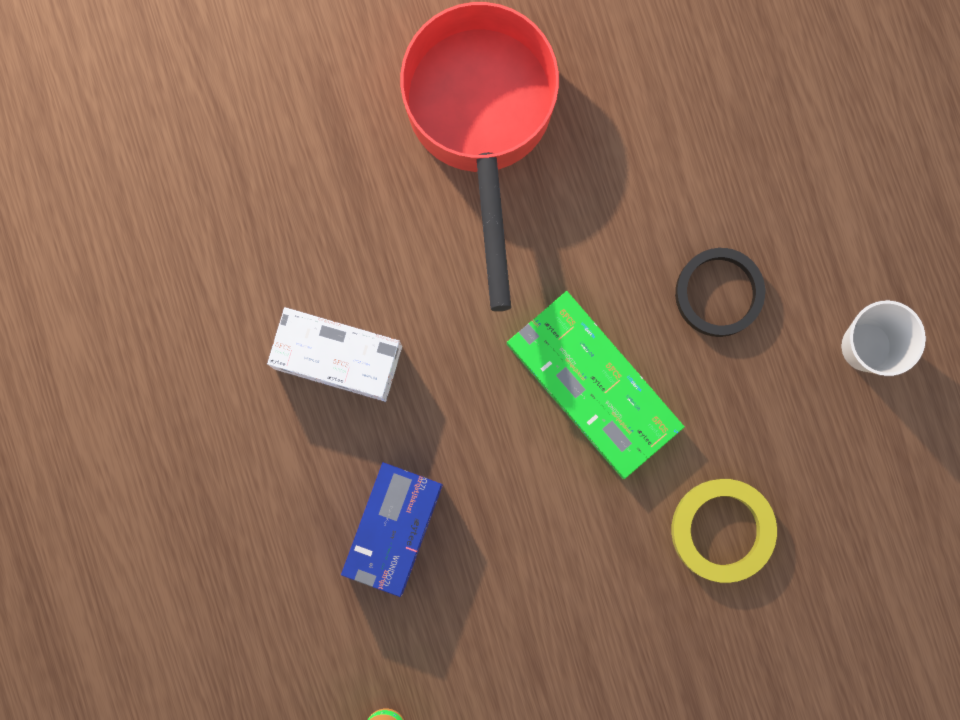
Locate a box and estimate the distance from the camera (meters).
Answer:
[595, 385], 1.944 meters

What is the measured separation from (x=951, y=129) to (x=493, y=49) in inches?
20.58

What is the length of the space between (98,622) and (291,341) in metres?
0.38

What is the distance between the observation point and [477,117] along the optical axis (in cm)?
199.6

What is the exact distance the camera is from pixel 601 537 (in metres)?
1.96

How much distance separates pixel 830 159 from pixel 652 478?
0.41m

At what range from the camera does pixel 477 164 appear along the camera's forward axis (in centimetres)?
190.8

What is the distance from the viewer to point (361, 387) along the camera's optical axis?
1901 mm

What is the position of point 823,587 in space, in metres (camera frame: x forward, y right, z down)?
(1.959, 0.378, 0.251)

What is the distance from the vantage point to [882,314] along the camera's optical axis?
192.9cm

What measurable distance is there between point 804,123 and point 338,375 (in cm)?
59.7

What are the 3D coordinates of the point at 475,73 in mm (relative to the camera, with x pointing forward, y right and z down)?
(2000, -5, -322)

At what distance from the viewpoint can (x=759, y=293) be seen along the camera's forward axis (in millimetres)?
1960

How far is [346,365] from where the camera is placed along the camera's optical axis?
6.244ft

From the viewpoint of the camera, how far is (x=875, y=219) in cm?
199.1
